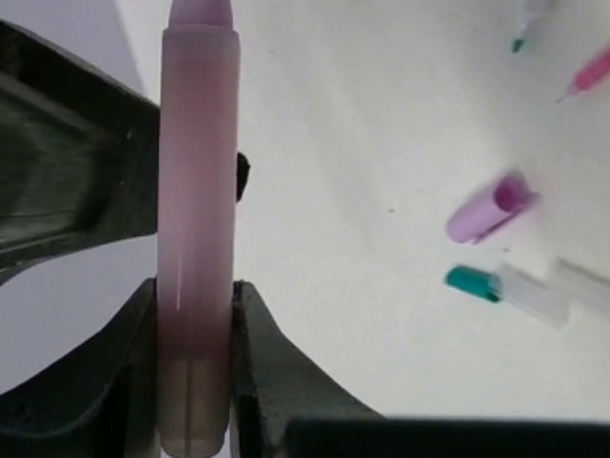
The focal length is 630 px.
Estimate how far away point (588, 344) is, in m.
0.285
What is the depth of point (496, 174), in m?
0.312
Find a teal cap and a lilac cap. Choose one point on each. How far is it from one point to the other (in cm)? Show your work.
Teal cap: pixel (466, 280), depth ≈ 33.8 cm
Lilac cap: pixel (509, 196), depth ≈ 29.7 cm
Offset across the image ≈ 4.4 cm
Depth offset = 33.8 - 29.7 = 4.1 cm
Straight-line distance = √(offset across the image² + depth offset²) = √(4.4² + 4.1²) = 6.0 cm
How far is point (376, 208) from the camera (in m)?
0.404
